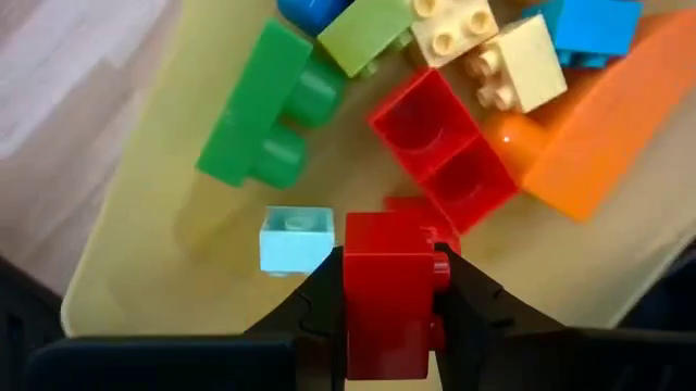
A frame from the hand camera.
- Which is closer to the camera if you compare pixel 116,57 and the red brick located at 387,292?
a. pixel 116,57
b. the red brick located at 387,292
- b. the red brick located at 387,292
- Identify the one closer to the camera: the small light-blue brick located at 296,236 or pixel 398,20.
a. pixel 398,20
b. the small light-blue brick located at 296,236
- a. pixel 398,20
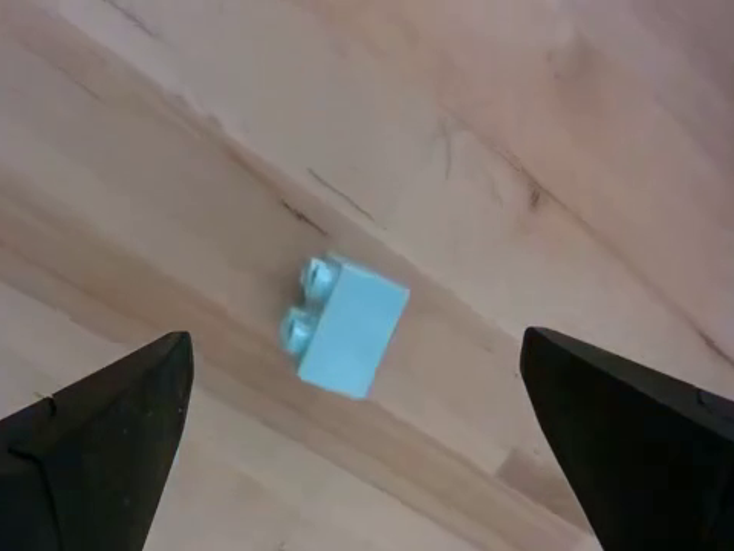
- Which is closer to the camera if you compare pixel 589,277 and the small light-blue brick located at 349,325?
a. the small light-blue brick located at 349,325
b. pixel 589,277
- a. the small light-blue brick located at 349,325
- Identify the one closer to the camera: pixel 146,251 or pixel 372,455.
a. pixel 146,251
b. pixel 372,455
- a. pixel 146,251
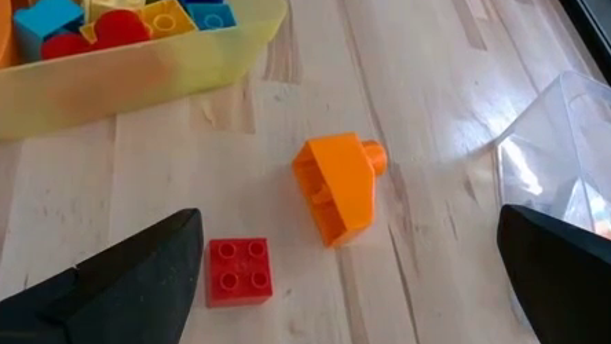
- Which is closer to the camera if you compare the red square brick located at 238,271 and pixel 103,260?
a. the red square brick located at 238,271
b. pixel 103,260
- b. pixel 103,260
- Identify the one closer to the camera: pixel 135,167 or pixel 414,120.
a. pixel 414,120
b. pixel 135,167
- b. pixel 135,167
